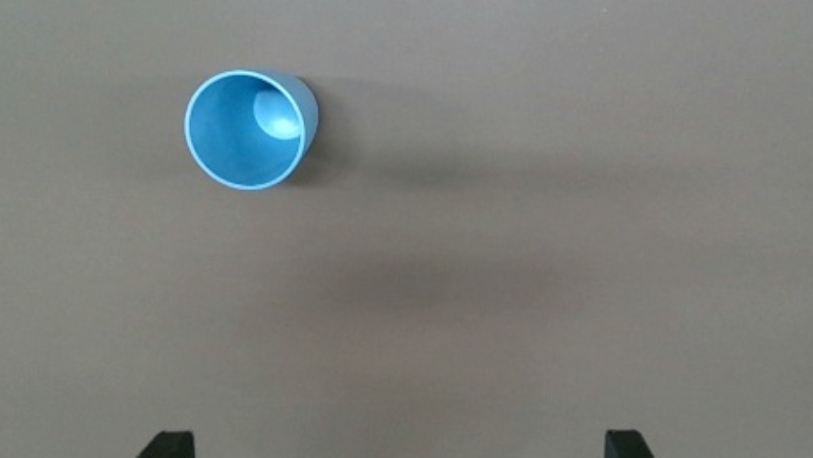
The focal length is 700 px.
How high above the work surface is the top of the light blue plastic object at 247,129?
About 8.2 cm
